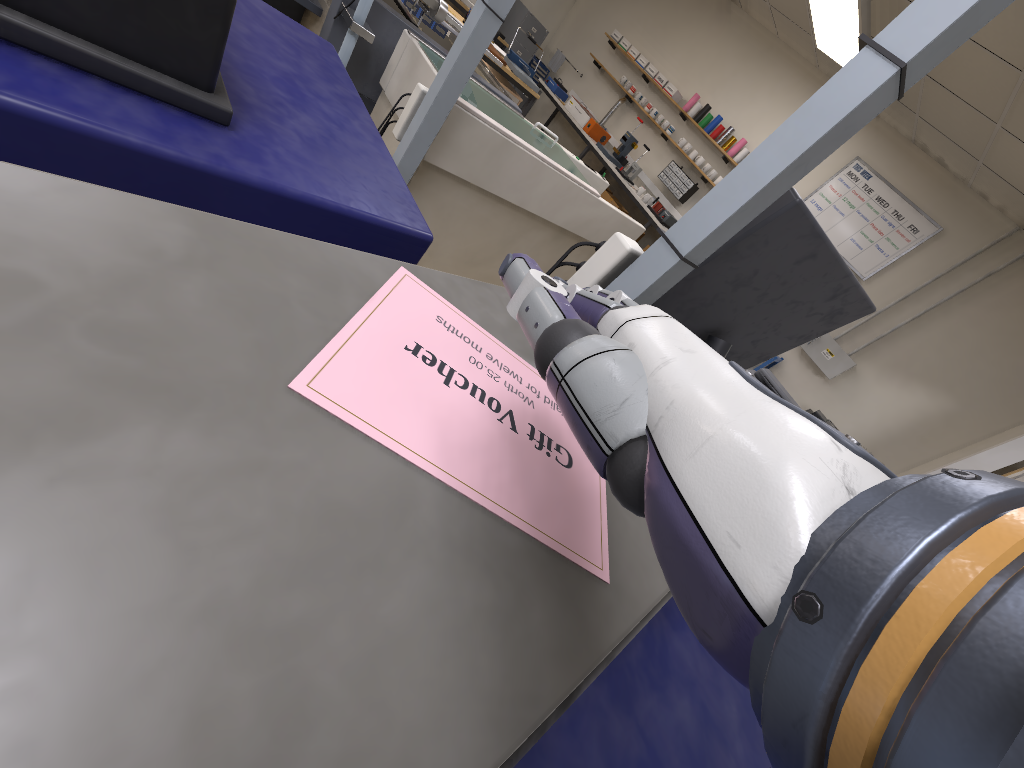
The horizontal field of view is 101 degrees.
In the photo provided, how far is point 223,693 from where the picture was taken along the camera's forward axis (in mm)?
122

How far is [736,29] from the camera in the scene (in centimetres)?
483.8

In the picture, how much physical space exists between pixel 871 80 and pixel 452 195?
151.8 centimetres

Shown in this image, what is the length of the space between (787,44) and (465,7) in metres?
3.705

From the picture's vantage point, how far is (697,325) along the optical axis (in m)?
0.891

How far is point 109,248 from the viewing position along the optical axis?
178 mm

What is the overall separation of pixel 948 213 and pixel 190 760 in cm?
562.5

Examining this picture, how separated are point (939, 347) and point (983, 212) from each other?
117.5 cm

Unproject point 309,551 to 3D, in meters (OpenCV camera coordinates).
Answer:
(-0.077, 0.063, 0.159)

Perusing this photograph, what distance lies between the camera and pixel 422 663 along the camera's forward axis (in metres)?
0.161

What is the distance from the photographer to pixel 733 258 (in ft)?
2.408

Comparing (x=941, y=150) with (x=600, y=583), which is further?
(x=941, y=150)

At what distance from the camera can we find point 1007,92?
2.507 metres

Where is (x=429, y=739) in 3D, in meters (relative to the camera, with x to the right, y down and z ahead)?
(-0.029, 0.126, 0.148)

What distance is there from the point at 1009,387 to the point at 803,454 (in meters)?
5.374

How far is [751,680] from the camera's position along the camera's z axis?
65 millimetres

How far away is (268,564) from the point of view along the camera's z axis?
5.83 inches

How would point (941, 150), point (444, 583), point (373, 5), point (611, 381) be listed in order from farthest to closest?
1. point (941, 150)
2. point (373, 5)
3. point (444, 583)
4. point (611, 381)

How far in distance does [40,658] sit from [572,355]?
0.512 ft

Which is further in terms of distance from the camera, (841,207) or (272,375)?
(841,207)

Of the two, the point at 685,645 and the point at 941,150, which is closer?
the point at 685,645

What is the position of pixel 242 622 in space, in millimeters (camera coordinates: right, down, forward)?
(-86, 76, 134)

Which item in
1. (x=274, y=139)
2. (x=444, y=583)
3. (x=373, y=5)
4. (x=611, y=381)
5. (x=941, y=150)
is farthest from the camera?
(x=941, y=150)
